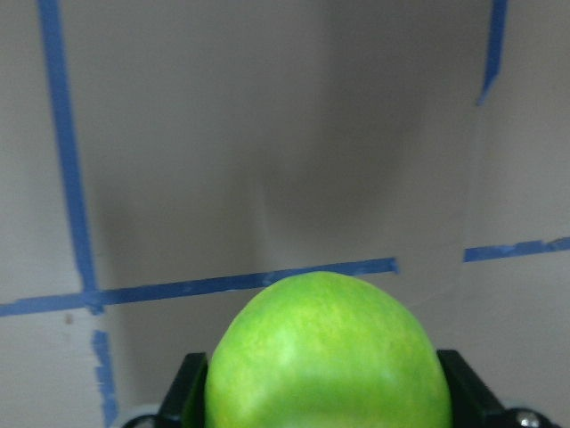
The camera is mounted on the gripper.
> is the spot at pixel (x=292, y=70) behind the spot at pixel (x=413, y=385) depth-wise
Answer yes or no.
Yes.
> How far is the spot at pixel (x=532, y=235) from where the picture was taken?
28.6 cm.
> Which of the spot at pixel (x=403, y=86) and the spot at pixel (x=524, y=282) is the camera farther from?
The spot at pixel (x=524, y=282).
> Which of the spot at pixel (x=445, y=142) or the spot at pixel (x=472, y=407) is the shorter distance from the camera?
The spot at pixel (x=472, y=407).
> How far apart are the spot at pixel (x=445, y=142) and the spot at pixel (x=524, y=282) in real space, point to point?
12.3 cm.
